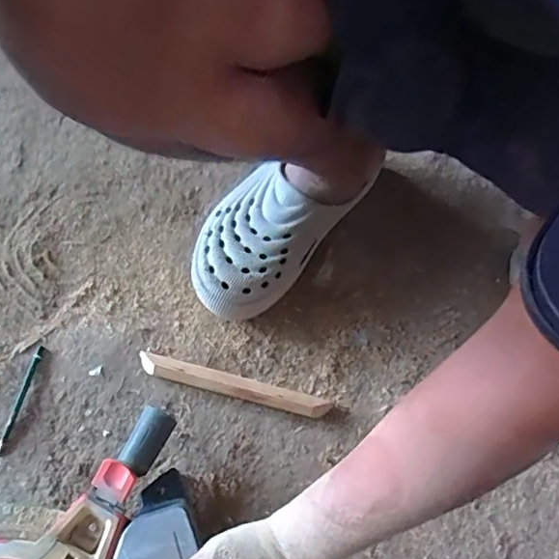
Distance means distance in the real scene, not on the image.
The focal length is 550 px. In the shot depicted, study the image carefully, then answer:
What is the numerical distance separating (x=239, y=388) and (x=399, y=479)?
10.91 inches

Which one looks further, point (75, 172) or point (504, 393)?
point (75, 172)

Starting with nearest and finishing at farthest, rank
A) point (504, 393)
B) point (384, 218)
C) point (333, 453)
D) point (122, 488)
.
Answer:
point (504, 393), point (122, 488), point (333, 453), point (384, 218)

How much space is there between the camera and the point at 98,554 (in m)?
0.462

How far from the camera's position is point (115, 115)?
0.277 meters

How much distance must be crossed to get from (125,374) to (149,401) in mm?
44

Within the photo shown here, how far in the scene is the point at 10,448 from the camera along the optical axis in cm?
57.5

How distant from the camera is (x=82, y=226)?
2.257 ft

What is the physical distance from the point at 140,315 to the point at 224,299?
0.378 ft

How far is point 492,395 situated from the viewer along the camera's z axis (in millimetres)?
330

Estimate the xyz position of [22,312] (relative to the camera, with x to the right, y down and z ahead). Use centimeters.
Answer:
(-30.9, 4.2, 63.8)

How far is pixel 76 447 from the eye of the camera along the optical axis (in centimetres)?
58.0

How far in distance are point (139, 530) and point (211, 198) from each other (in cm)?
41.1

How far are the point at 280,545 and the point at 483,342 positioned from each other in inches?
8.91

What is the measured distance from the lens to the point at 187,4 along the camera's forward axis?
261 mm

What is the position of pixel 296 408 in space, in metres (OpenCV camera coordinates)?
(0.018, 0.146, 0.597)

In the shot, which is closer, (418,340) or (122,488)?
(122,488)

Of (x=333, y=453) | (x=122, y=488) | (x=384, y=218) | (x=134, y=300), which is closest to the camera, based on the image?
(x=122, y=488)

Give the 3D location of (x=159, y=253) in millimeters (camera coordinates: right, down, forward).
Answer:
(-149, -27, 683)

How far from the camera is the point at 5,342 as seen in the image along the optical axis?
24.45 inches

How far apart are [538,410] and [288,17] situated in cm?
24.4

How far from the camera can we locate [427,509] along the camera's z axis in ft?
1.174

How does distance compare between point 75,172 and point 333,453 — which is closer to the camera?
point 333,453
